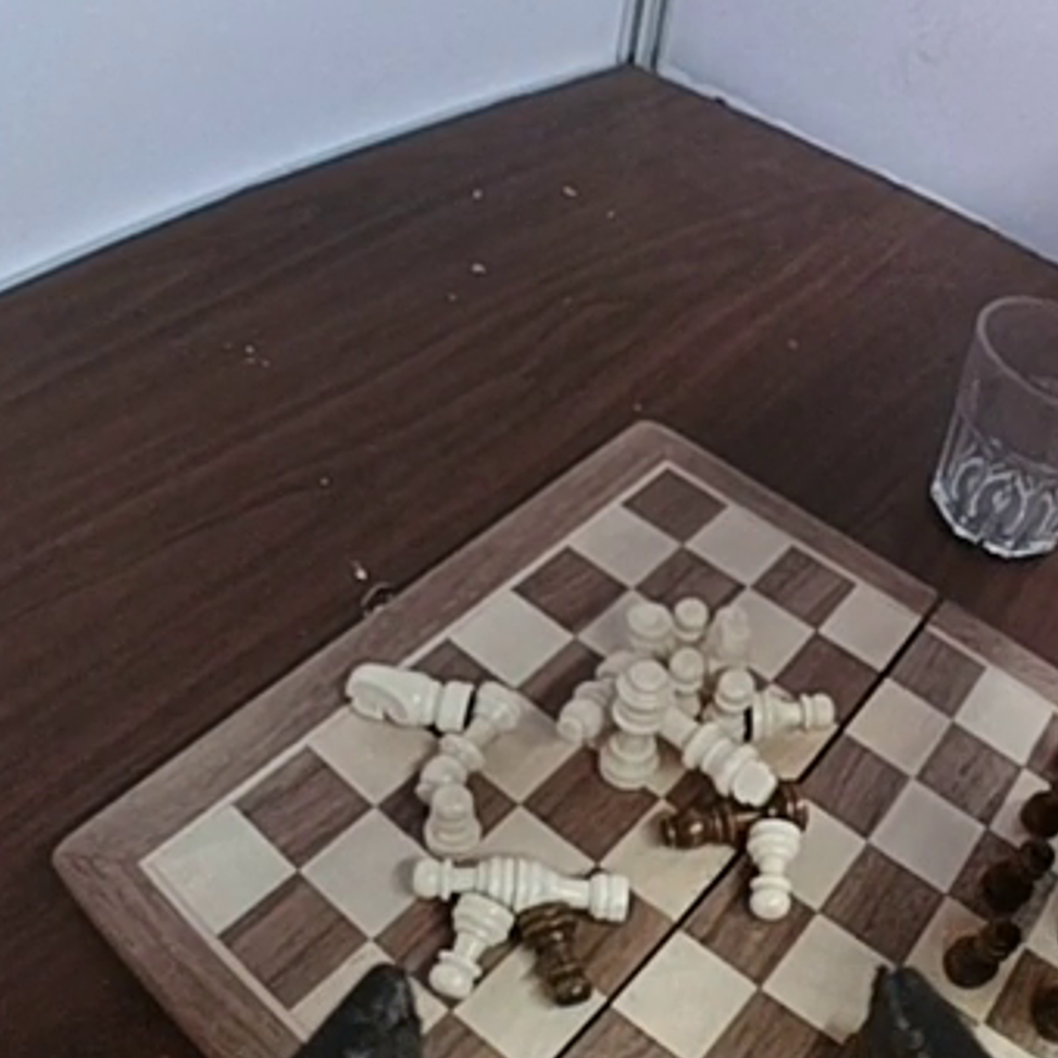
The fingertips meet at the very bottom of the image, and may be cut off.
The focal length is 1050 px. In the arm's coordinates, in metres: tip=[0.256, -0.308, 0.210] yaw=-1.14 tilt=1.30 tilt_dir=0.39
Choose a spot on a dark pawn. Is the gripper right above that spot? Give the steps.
Dark pawn: at (984, 950)
Where the gripper would land: below the picture
Gap right in the picture ≈ 0.116 m
Gap up in the picture ≈ 0.078 m
Picture right, in the arm's axes = (cos(yaw), sin(yaw)) = (cos(-1.14), sin(-1.14)) = (0.418, -0.909)
Picture up, in the arm's axes = (-sin(yaw), cos(yaw)) = (0.909, 0.418)
Move = gap right · picture right + gap up · picture up = 0.116 · (0.418, -0.909) + 0.078 · (0.909, 0.418) = (0.119, -0.073) m
Target = tip + move = (0.256, -0.308) + (0.119, -0.073) = (0.375, -0.381) m
Length of the move = √(0.119² + (-0.073)²) = 0.140 m
Lined up (within 0.02 m)? 0.140 ≥ 0.02, so no
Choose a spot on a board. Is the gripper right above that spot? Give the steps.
Board: at (244, 879)
Where the gripper would land: below the picture
Gap right in the picture ≈ -0.090 m
Gap up in the picture ≈ 0.092 m
Picture right, in the arm's axes = (cos(yaw), sin(yaw)) = (cos(-1.14), sin(-1.14)) = (0.418, -0.909)
Picture up, in the arm's axes = (-sin(yaw), cos(yaw)) = (0.909, 0.418)
Move = gap right · picture right + gap up · picture up = -0.090 · (0.418, -0.909) + 0.092 · (0.909, 0.418) = (0.046, 0.120) m
Target = tip + move = (0.256, -0.308) + (0.046, 0.120) = (0.302, -0.188) m
Length of the move = √(0.046² + 0.120²) = 0.129 m
Lined up (within 0.02 m)? 0.129 ≥ 0.02, so no
